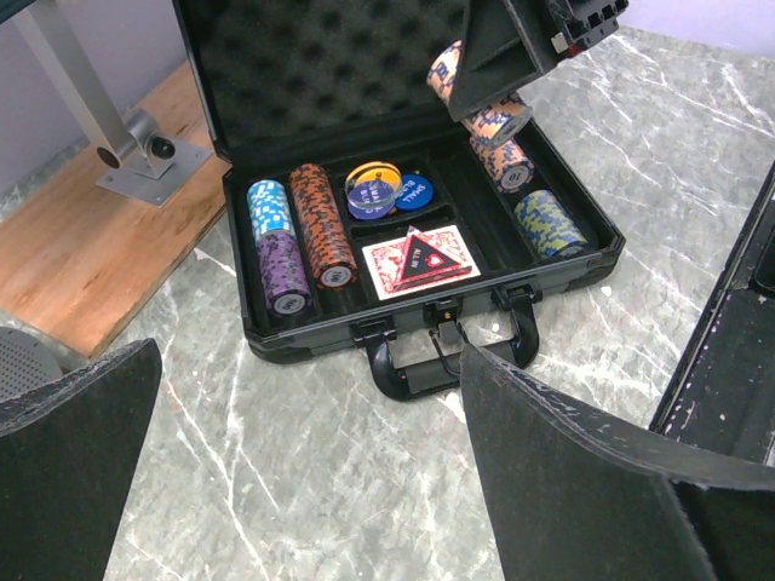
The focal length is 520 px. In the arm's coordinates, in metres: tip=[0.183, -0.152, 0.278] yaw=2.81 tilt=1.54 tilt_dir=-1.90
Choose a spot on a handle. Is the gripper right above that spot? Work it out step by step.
Handle: at (425, 378)
Spot straight below the gripper: (366, 551)
Error right in the image ~ 0.052 m
Error up in the image ~ 0.119 m
Image right, in the arm's axes = (cos(yaw), sin(yaw)) = (cos(2.81), sin(2.81)) = (-0.946, 0.326)
Image up, in the arm's axes = (-sin(yaw), cos(yaw)) = (-0.326, -0.946)
Move = error right * image right + error up * image up = 0.052 * (-0.946, 0.326) + 0.119 * (-0.326, -0.946) = (-0.088, -0.096) m
Goal = tip + move = (0.183, -0.152) + (-0.088, -0.096) = (0.095, -0.248) m
Length of the move = sqrt((-0.088)**2 + (-0.096)**2) = 0.130 m
Lined up (within 0.02 m)? 0.130 >= 0.02, so no
